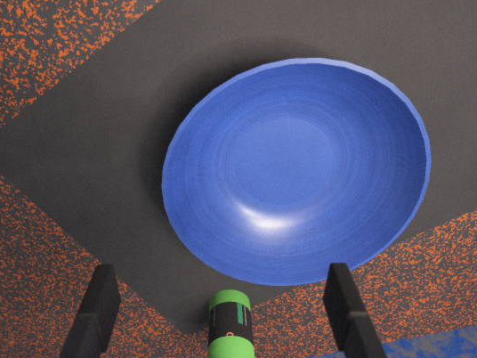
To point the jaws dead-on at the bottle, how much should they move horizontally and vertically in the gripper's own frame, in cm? Right by 1.0 centimeters, down by 18.0 centimeters
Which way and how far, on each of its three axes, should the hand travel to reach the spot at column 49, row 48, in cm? Left by 12.0 centimeters, up by 5.8 centimeters, forward by 15.5 centimeters
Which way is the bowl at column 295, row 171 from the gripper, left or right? Right
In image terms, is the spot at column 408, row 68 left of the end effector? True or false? False
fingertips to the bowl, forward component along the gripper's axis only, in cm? 14.7 centimeters
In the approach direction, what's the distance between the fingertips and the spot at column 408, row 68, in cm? 15.3 centimeters
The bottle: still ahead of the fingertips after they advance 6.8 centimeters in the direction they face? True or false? True
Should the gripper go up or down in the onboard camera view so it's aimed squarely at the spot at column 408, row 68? Up
